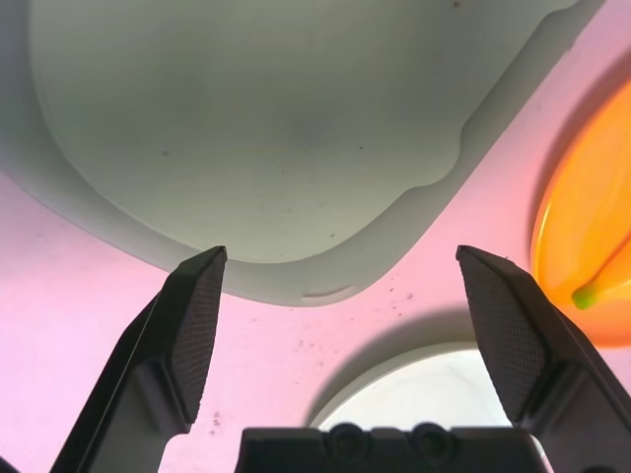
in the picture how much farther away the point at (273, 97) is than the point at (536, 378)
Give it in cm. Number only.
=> 8.5
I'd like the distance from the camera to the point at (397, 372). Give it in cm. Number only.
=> 22.6
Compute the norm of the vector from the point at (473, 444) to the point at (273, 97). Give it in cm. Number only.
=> 14.7
